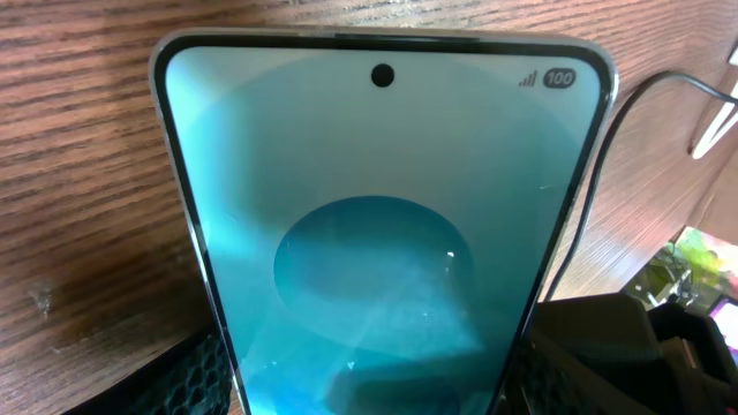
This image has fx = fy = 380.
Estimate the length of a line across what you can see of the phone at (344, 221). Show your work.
Real size ≈ 6.6 cm
Edges: (189, 221), (564, 221)
Size in pixels = 564 - 189 = 375 px
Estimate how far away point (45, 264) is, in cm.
6.3
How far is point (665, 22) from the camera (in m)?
0.176
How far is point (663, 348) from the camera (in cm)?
11.3
